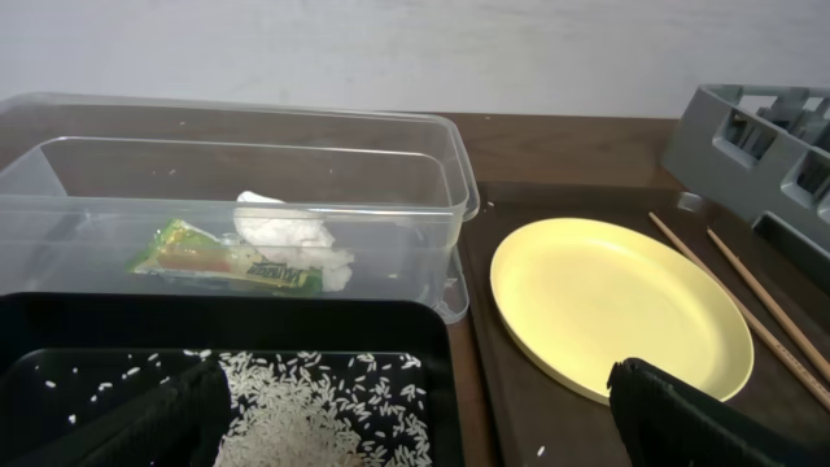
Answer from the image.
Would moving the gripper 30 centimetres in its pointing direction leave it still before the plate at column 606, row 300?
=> No.
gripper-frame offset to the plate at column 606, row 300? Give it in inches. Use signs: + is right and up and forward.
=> [5.8, -4.7, 8.0]
